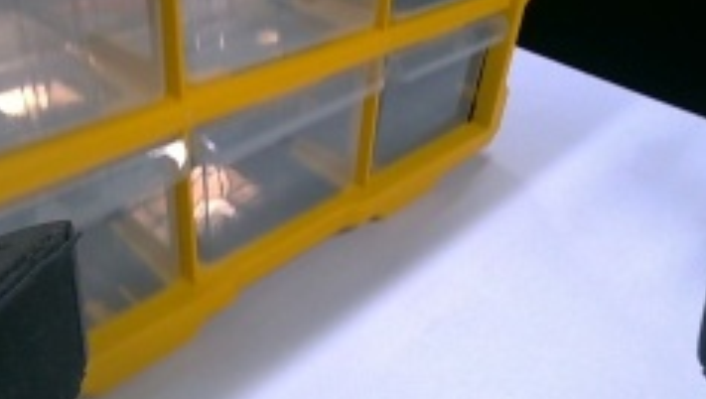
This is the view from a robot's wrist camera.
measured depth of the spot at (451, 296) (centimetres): 34.7
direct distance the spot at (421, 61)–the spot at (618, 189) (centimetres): 18.8
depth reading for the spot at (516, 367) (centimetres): 31.2
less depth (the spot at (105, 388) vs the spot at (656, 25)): spot at (105, 388)
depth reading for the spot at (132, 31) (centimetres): 21.7
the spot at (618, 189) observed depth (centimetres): 44.9
